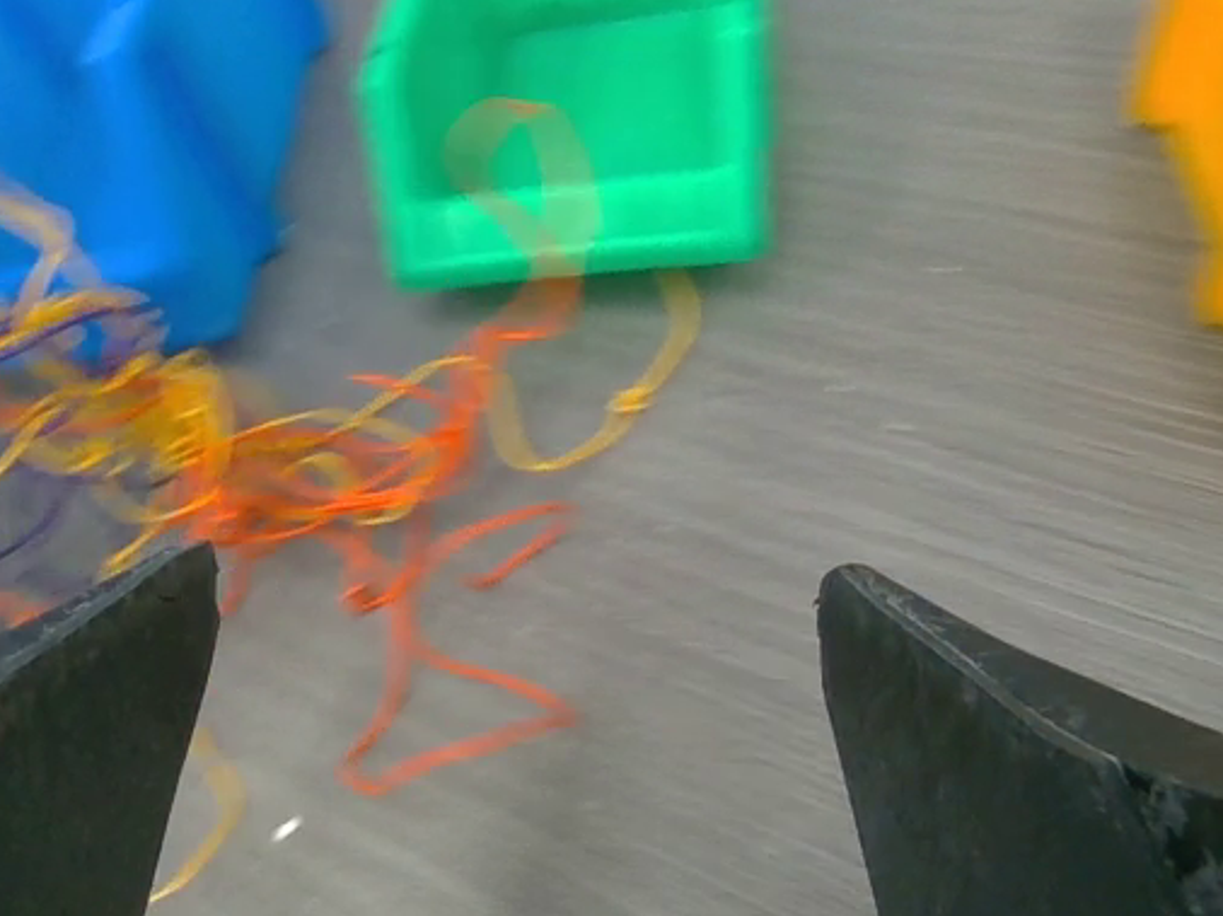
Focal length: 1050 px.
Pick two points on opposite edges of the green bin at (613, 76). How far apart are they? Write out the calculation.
Physical size ≈ 12.6 cm
Edge pixels: (358, 86), (767, 71)
Size in the image = √((767 − 358)² + (86 − 71)²) = 409 px
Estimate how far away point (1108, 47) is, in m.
0.377
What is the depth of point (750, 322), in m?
0.341
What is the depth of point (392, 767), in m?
0.282
